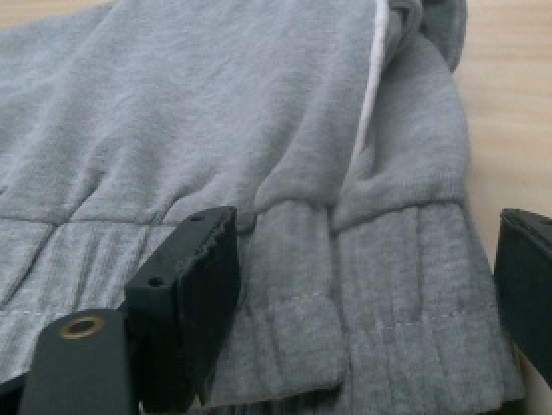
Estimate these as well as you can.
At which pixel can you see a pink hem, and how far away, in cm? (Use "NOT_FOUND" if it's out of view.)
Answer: NOT_FOUND
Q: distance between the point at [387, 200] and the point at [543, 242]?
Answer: ~3.8 cm
